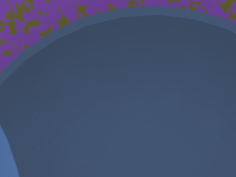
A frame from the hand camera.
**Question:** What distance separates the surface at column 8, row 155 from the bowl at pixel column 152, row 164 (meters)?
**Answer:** 0.06

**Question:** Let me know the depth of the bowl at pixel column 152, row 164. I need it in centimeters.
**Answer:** 19

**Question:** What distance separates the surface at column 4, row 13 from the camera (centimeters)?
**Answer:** 19

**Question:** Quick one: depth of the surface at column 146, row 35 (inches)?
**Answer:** 6

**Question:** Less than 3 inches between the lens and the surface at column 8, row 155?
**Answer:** Nope.

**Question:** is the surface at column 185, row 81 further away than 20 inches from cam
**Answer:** Nope.

